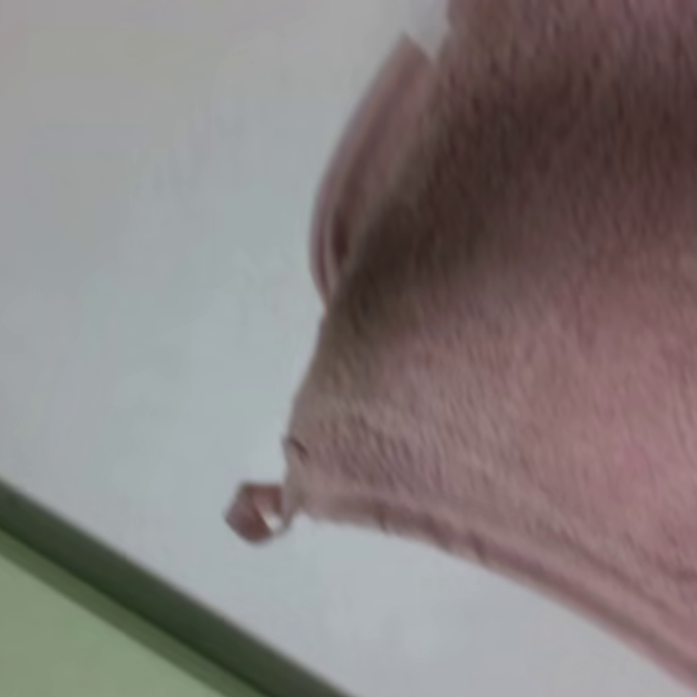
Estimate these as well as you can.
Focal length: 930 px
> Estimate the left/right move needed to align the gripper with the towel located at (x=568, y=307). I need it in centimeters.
4 to the right
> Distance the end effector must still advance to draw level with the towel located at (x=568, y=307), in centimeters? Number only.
7
